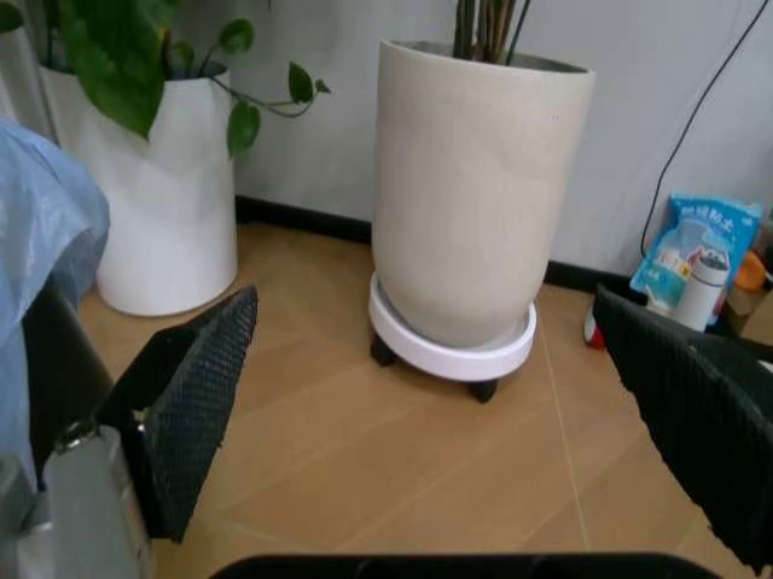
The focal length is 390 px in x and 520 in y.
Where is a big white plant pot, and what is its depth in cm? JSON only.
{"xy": [476, 141], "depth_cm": 62.3}
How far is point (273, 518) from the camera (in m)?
0.63
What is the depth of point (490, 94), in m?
0.60
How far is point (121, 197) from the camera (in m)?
0.83
